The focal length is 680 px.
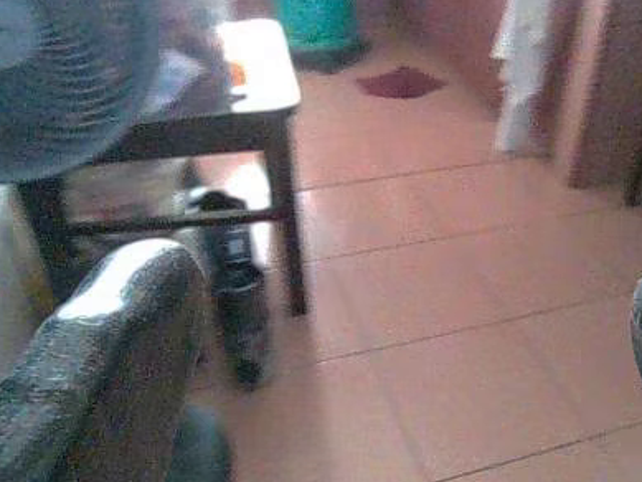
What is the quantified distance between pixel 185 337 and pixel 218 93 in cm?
90.6

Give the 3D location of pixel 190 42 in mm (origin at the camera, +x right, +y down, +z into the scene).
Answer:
(-171, -262, 906)

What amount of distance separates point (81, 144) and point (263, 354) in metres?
0.577

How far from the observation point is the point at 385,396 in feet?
3.544

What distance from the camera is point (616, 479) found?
3.071 ft

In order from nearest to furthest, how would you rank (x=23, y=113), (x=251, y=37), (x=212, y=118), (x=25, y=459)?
(x=25, y=459) → (x=23, y=113) → (x=212, y=118) → (x=251, y=37)

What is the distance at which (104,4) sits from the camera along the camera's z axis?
549 millimetres

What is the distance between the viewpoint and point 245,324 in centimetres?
102.9

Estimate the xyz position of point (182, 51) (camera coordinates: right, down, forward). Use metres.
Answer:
(-0.182, -0.250, 0.909)

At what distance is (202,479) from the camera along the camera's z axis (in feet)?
3.062

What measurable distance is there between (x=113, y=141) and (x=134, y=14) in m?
0.105

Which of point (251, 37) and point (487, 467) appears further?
point (251, 37)

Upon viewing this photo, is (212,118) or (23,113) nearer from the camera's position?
(23,113)

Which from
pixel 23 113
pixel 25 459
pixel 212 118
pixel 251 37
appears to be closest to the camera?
pixel 25 459

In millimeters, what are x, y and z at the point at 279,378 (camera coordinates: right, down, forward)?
(-67, 227, 1119)

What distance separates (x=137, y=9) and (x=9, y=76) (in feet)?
0.368

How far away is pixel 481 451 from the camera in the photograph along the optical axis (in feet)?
3.234

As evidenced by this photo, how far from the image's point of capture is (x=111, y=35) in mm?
558

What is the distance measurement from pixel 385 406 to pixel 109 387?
1.026 meters

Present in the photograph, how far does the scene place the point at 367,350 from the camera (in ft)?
3.822

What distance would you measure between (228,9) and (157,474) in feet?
2.944

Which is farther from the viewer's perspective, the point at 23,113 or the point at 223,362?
the point at 223,362

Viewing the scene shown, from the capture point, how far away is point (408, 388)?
1091 mm
